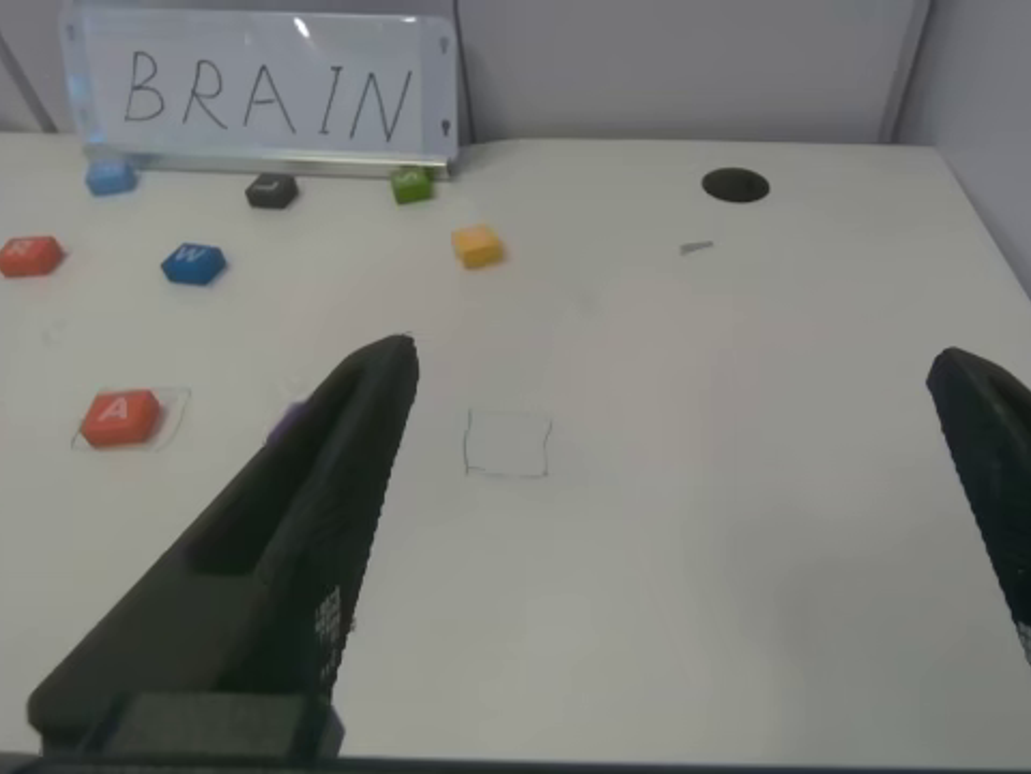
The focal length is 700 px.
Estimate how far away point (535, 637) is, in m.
0.322
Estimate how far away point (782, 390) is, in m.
0.438
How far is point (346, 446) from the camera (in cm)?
9.3
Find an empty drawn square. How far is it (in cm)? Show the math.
Pixel: (507, 439)
Edge pixels: (464, 442), (545, 446)
Size in pixels = sqrt((545 - 464)**2 + (446 - 442)**2) = 81 px
True size ~ 4.8 cm
Distance from the camera = focal length * true size / size in pixels = 700 * 4.8 / 81 = 41.5 cm
